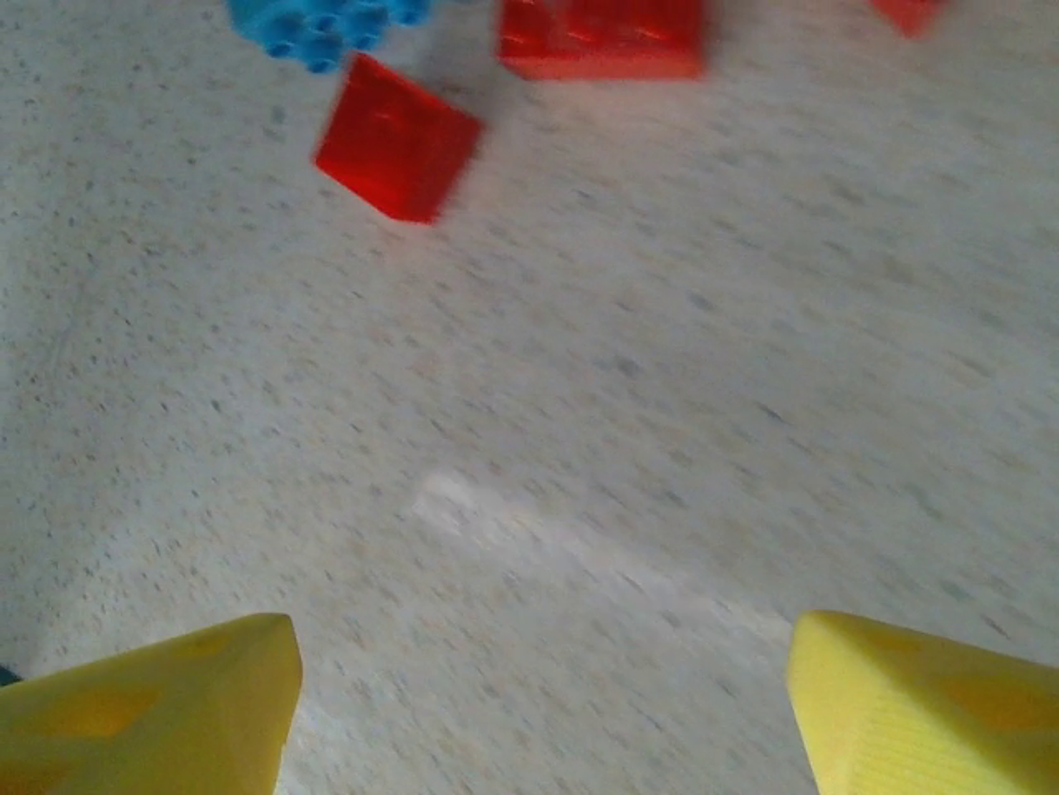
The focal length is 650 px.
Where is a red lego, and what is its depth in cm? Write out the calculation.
Position in the image: (394, 144)
Edges: (335, 111), (454, 179)
Size in the image = sqrt((454 - 335)^2 + (179 - 111)^2) = 137 px
Actual size ≈ 3.5 cm
Distance = focal length * actual size / size in the image = 650 * 3.5 / 137 = 16.6 cm
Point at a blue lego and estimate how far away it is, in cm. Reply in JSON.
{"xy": [315, 32], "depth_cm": 16.8}
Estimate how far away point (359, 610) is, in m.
0.232
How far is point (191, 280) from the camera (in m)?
0.232
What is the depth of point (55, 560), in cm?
30.0
